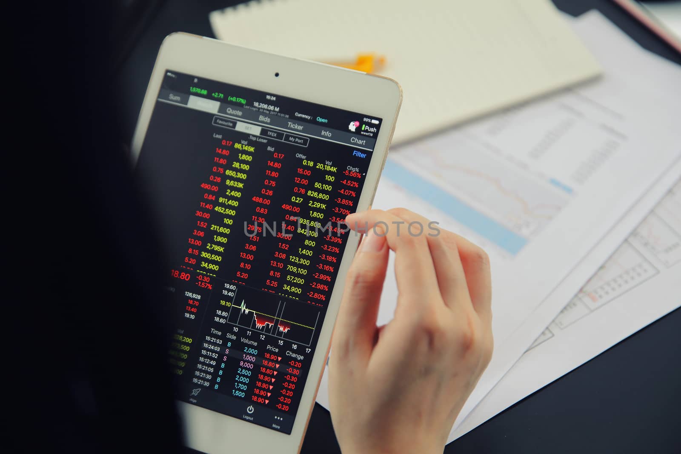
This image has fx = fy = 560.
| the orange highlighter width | 0.012 metres. |
